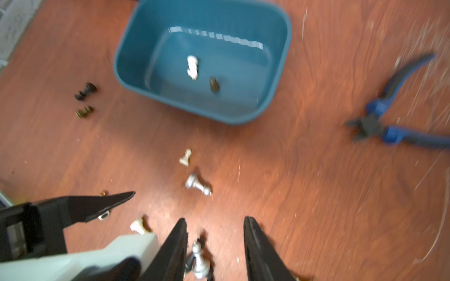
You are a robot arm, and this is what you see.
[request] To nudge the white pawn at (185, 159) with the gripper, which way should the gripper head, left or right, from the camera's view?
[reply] Left.
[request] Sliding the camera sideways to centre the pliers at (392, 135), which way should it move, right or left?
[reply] Right.
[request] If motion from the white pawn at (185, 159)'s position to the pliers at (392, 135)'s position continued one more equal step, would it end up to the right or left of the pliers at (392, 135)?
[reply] Right.
